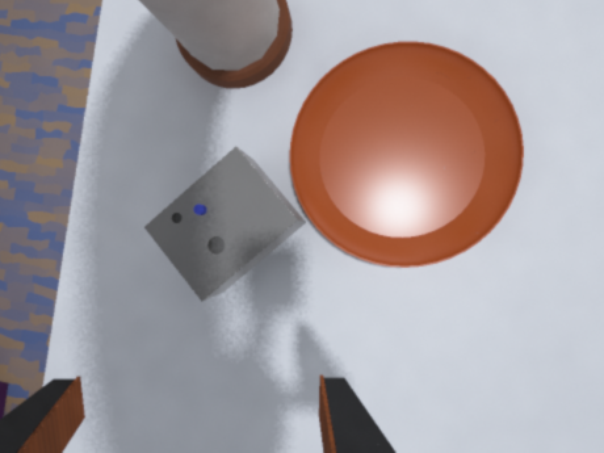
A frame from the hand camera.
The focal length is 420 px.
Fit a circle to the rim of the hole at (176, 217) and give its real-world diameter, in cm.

0.7 cm

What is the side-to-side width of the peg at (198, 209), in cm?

0.7 cm

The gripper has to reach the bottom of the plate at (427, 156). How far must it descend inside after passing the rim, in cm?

1.3 cm

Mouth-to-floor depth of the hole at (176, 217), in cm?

0.5 cm

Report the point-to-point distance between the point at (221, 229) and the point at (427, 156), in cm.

15.8 cm

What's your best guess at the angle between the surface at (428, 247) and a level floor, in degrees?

26°

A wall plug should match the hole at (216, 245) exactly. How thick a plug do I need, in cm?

1.2 cm

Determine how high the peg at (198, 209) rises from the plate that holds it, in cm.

0.6 cm

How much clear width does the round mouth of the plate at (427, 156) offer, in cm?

15.9 cm

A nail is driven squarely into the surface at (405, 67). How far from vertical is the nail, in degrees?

22°

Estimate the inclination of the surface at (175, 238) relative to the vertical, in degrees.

90°

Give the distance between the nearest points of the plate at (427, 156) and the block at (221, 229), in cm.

0.4 cm

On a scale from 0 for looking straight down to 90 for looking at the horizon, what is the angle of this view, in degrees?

7°

